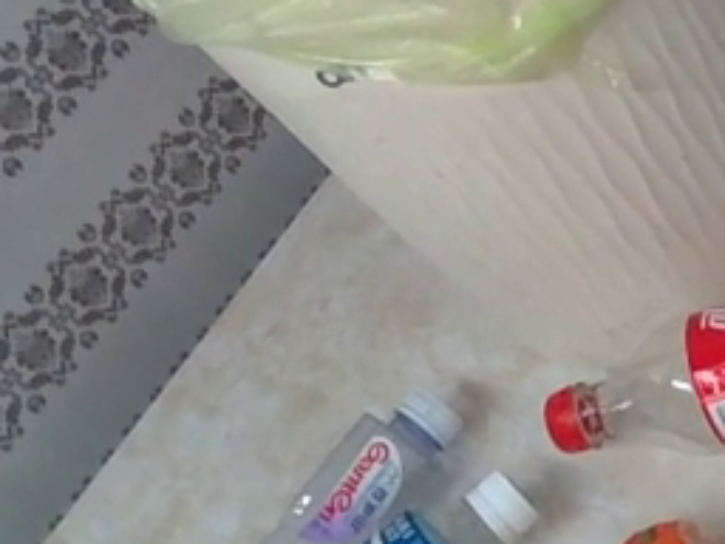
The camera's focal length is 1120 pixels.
the spot at pixel x=610, y=491 range from camera ... 525 millimetres
foreground pick, the spot at pixel x=618, y=298 vs the spot at pixel x=193, y=386 ... the spot at pixel x=618, y=298
depth difference (the spot at pixel x=227, y=160 farther than the spot at pixel x=596, y=432) ... 406 millimetres
lens-to-spot at pixel x=567, y=318 distance ... 543 millimetres
the spot at pixel x=522, y=26 distance from lens ... 407 millimetres
the spot at pixel x=193, y=386 / the spot at pixel x=610, y=491 distance ... 379 millimetres
dist the spot at pixel x=522, y=26 to the spot at pixel x=567, y=318 ... 182 millimetres
real distance the spot at pixel x=596, y=432 to the spot at pixel x=618, y=298 ... 63 millimetres
